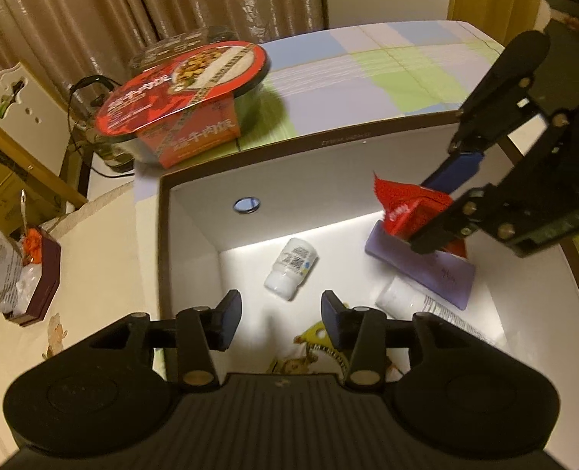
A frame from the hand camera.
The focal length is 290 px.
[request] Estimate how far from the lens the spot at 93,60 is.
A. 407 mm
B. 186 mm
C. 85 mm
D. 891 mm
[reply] D
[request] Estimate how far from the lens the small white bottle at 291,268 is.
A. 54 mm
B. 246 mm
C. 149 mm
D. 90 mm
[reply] B
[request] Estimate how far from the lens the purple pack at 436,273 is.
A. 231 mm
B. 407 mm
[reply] A
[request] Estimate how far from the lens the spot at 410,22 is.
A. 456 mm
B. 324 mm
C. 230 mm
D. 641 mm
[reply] A
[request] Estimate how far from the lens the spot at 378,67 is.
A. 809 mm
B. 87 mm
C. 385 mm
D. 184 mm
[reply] C
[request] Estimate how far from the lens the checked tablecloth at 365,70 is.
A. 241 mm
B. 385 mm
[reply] B
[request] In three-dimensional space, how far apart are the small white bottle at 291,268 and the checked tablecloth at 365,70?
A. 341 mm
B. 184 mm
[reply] A
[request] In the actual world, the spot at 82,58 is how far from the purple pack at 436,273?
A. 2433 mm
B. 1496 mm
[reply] B
